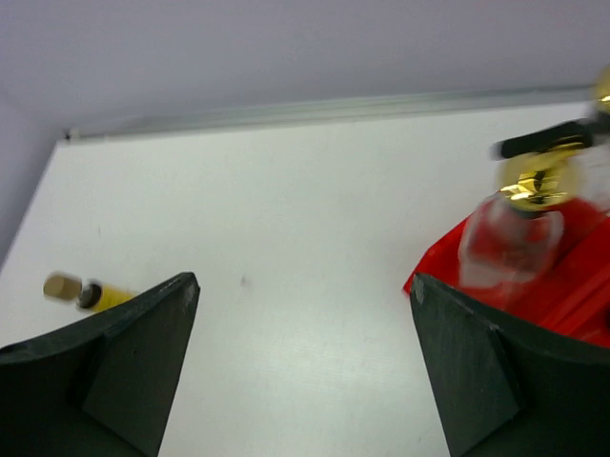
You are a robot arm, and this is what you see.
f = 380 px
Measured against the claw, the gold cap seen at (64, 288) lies left.
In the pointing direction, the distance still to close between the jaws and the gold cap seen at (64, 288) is 13 cm.
